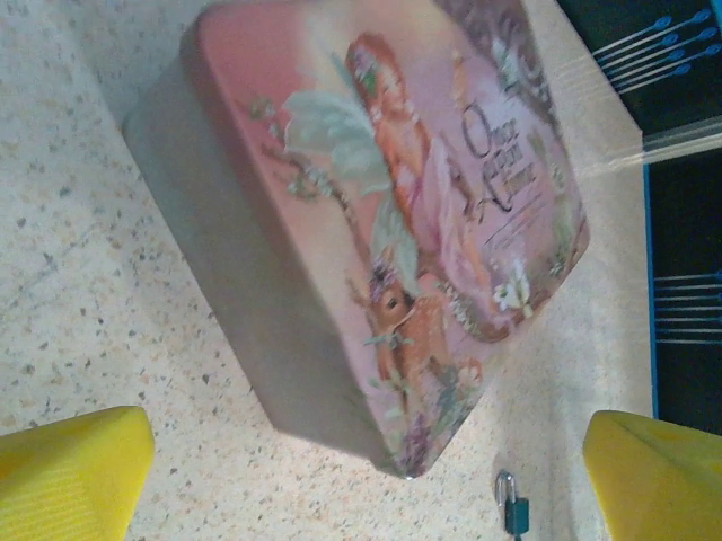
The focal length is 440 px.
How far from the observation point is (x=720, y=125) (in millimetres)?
737

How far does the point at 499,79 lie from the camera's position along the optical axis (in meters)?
0.244

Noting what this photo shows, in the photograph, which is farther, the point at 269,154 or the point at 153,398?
the point at 153,398

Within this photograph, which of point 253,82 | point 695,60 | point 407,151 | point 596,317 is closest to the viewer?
point 253,82

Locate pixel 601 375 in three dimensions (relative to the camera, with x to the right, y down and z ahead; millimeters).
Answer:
(297, 131, 538)

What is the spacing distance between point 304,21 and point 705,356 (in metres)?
0.818

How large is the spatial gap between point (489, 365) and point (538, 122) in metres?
0.162

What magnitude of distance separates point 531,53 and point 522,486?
0.348m

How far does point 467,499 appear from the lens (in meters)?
0.327

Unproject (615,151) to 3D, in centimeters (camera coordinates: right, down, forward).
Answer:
(39.3, -18.3, 67.1)

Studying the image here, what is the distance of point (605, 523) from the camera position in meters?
0.499

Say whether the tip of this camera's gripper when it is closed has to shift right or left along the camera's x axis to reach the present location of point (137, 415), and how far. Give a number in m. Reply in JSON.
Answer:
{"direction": "left", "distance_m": 0.047}

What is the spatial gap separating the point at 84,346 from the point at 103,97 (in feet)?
0.340

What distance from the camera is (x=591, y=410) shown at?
505 millimetres

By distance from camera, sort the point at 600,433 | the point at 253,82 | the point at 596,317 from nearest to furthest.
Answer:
1. the point at 600,433
2. the point at 253,82
3. the point at 596,317

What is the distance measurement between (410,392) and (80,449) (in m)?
0.118

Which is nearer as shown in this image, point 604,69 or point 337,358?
point 337,358

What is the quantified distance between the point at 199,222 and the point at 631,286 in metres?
0.675

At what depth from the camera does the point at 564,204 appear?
28.9 centimetres

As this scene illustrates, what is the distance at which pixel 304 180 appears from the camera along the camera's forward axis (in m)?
0.144

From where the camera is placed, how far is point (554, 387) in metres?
0.445

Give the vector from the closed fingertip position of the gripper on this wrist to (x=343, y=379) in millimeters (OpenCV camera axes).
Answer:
(-7, 5, 64)

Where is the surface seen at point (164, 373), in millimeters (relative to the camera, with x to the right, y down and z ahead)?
(-85, 45, 189)

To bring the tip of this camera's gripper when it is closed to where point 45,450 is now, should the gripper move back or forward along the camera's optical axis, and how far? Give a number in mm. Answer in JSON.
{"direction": "back", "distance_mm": 23}

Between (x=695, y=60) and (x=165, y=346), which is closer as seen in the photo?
(x=165, y=346)

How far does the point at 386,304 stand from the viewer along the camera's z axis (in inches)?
6.46

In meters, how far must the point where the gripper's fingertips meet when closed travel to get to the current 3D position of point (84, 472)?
0.052
